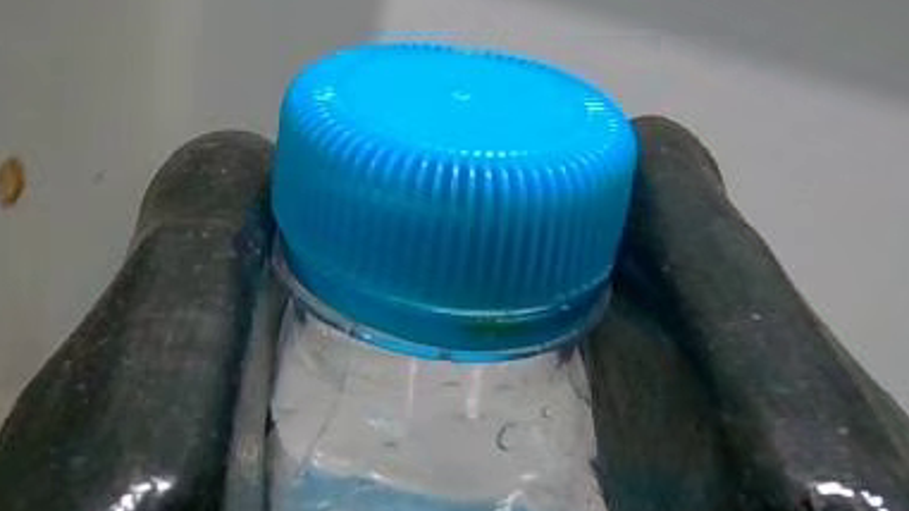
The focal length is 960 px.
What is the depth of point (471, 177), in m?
0.068
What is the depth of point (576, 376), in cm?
8.0
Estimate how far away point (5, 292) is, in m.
0.270
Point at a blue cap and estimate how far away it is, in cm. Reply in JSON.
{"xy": [456, 194], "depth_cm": 6.8}
